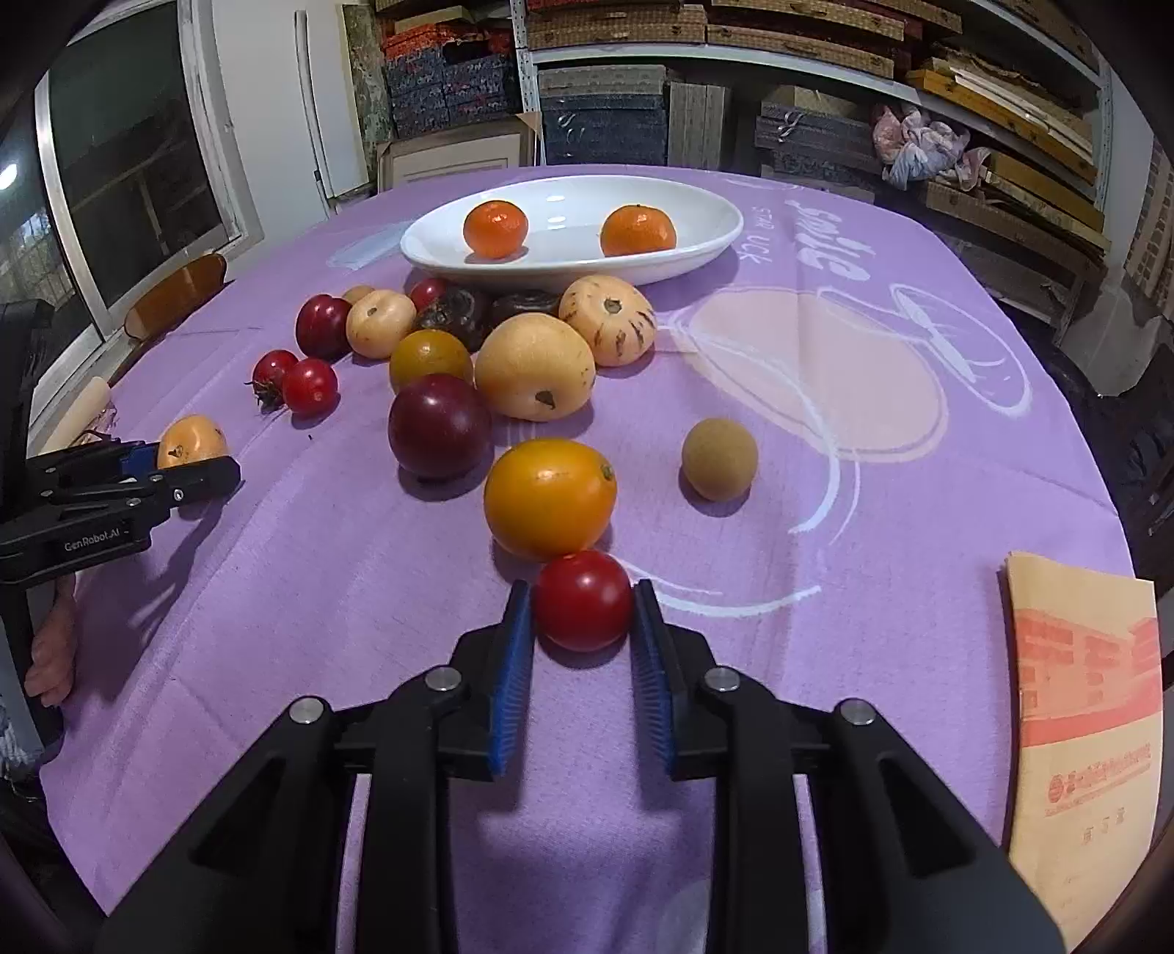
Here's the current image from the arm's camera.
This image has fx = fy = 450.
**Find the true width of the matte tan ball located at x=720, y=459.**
2.8 centimeters

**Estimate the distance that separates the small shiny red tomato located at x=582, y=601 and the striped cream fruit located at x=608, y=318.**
13.4 centimeters

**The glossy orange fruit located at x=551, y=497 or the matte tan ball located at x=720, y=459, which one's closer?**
The glossy orange fruit

